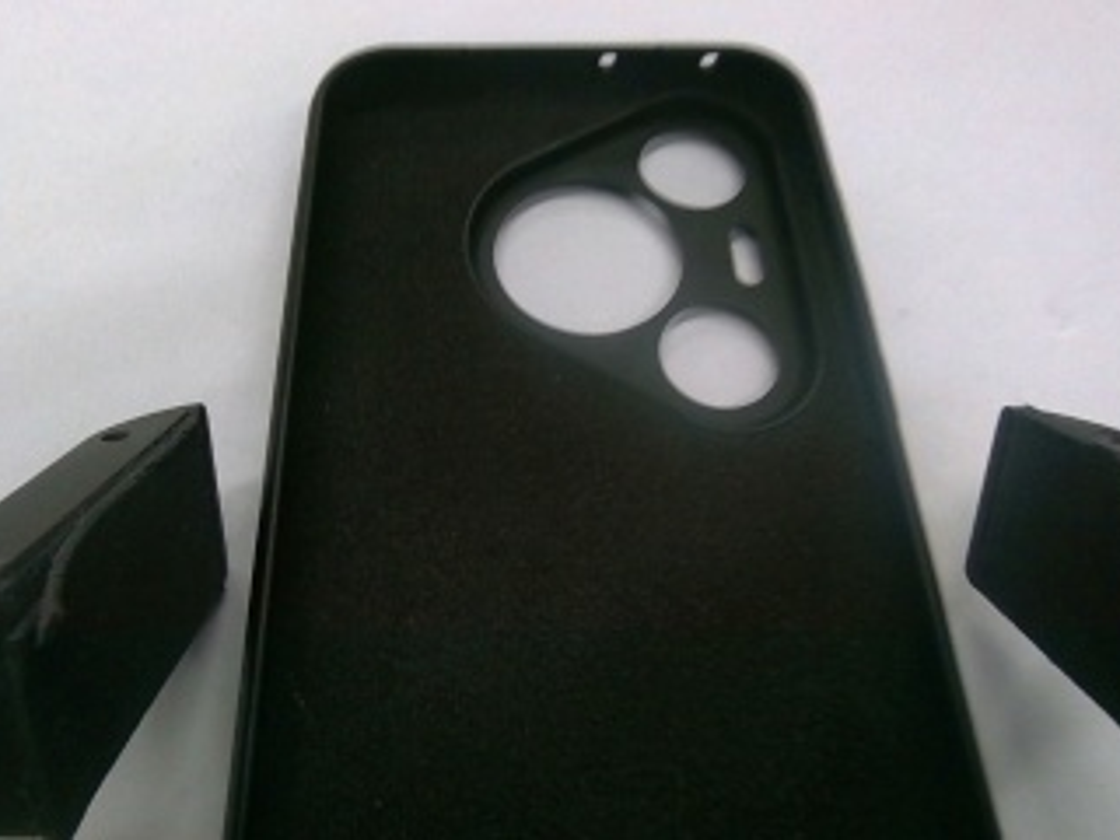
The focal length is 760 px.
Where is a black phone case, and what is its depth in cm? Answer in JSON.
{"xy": [600, 635], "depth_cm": 9.3}
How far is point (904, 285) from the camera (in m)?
0.120
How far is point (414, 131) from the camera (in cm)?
12.6
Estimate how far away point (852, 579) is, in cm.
9.6
